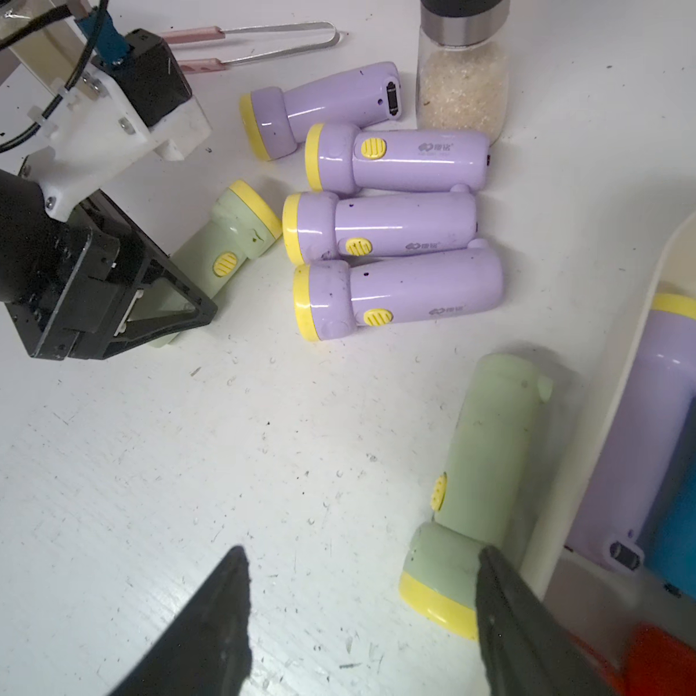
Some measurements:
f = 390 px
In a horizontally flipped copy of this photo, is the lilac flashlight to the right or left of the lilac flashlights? left
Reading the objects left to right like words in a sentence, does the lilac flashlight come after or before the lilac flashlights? after
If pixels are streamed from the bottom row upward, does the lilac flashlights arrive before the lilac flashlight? no
